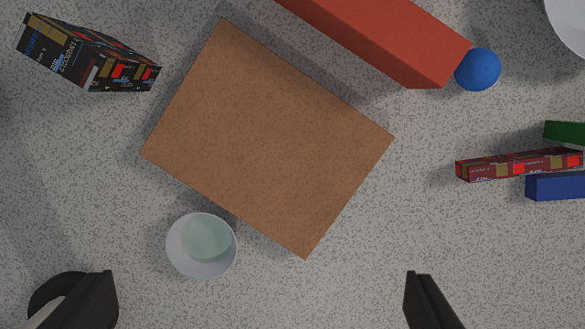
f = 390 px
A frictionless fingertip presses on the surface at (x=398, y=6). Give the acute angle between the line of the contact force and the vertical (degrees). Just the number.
0
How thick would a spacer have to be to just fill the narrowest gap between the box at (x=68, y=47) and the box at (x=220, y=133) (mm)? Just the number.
28
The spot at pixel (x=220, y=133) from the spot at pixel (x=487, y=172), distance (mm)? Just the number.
255
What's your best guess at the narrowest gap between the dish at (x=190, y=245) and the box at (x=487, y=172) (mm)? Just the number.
231
